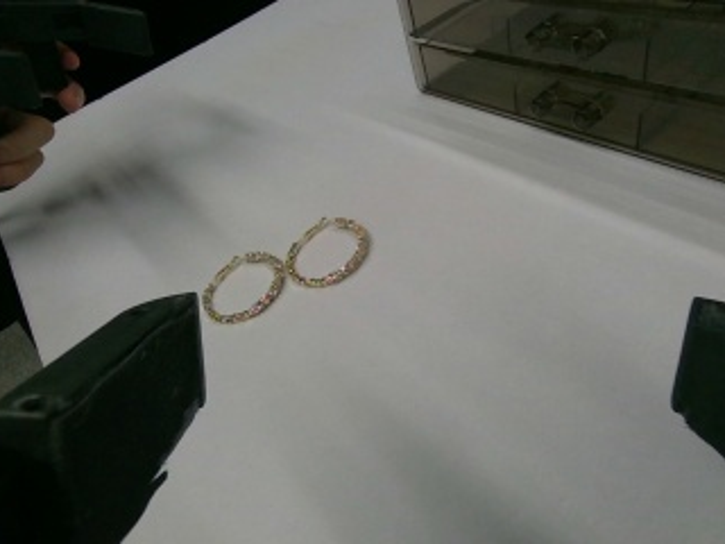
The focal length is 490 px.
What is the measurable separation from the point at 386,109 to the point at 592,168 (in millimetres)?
149

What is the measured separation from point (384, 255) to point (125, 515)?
18.1 centimetres

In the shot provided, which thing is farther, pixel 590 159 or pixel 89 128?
pixel 89 128

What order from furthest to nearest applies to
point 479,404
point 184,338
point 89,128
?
1. point 89,128
2. point 479,404
3. point 184,338

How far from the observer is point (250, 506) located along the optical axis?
17.1 cm

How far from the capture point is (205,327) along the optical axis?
0.239 meters

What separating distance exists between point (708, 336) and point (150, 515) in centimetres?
18.7

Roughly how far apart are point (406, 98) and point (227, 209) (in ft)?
0.457

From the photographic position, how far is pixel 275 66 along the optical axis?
1.450 feet

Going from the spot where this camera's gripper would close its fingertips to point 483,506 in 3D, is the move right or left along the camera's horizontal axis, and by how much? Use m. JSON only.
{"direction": "right", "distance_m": 0.022}

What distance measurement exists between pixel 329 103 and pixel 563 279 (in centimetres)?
23.6

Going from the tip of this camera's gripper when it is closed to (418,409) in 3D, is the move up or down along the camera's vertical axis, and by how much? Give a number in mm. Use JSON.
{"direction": "down", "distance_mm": 42}

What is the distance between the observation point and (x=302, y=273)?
0.800 feet

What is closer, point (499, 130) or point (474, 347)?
point (474, 347)

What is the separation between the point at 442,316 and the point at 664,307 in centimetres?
8.1

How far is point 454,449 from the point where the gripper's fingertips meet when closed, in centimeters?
7.3

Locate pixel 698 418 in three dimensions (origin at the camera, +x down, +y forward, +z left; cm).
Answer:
(2.4, 7.8, -5.5)

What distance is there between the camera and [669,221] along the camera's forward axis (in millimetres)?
195

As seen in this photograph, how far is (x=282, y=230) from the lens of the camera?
10.76 inches

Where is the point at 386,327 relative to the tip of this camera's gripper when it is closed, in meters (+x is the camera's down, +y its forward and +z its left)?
(0.016, 0.093, 0.004)

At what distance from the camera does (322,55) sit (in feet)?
1.398

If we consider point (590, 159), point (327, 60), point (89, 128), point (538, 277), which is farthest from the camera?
point (89, 128)

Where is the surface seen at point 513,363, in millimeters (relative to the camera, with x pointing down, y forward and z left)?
(33, 175, -54)

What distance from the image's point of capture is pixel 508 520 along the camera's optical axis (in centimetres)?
14.2

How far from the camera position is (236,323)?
23.5cm

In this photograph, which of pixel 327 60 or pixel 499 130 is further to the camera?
pixel 327 60

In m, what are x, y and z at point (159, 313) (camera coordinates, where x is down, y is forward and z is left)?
(0.006, 0.073, 0.029)
